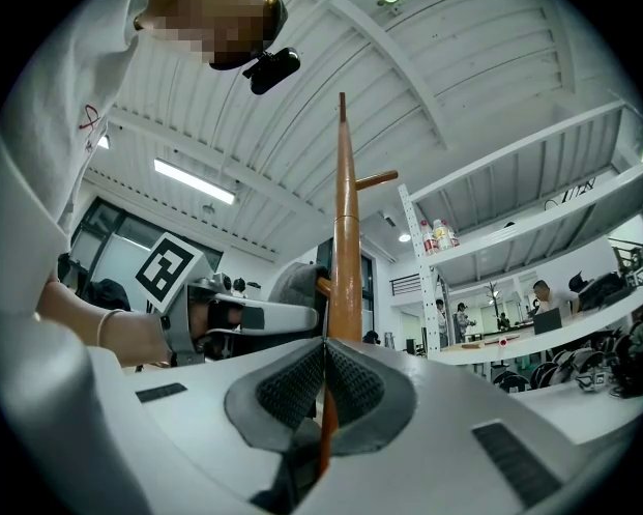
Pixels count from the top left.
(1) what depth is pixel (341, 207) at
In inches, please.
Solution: 7.3 inches
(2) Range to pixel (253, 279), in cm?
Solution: 343.4 centimetres
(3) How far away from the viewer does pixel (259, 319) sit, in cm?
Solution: 13.3 centimetres
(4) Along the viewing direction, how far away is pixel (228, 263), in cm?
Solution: 320.1 centimetres
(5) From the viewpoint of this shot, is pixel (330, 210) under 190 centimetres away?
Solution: Nope
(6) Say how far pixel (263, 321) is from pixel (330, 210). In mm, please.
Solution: 2471 millimetres
